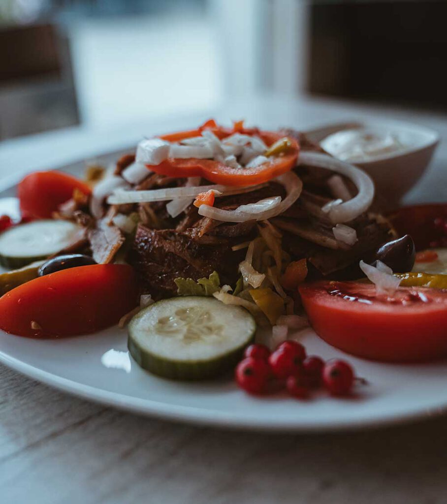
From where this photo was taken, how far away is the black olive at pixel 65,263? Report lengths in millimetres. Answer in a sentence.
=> The scene depth at the black olive at pixel 65,263 is 322 mm.
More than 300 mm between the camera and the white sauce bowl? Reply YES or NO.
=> YES.
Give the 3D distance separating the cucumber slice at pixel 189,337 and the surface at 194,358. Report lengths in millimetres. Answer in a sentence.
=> A straight line from the cucumber slice at pixel 189,337 to the surface at 194,358 would be 13 mm long.
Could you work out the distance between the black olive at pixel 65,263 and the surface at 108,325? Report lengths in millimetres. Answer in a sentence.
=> A straight line from the black olive at pixel 65,263 to the surface at 108,325 would be 36 mm long.
